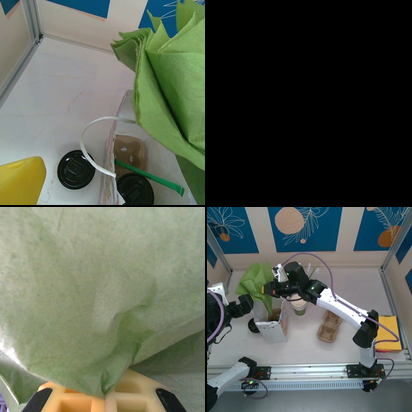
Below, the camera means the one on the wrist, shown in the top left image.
1. How far away along the pointing direction is the takeout coffee near [135, 188] from the gripper fingertips (m)?
0.160
2. Figure out the distance from the fingertips to the green stirrer near [149, 176]. In m, please.
0.292
3. Quick sanity check: is the green napkins near [181, 85] closer than 0.04 m to the end effector tips?
no
